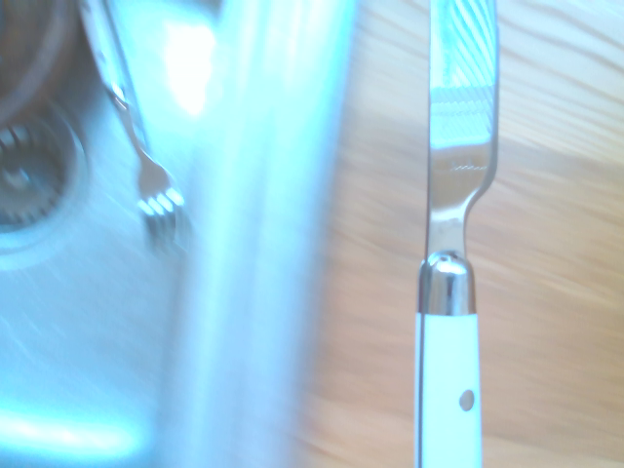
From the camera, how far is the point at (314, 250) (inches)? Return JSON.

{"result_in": 15.5}

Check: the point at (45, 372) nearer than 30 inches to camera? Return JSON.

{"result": true}

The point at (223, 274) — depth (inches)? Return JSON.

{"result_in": 15.6}

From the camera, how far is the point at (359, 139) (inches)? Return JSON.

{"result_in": 15.6}

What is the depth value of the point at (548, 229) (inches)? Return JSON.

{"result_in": 15.6}

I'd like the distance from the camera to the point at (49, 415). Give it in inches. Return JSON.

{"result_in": 15.8}

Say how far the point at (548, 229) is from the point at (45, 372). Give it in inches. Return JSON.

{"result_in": 13.8}

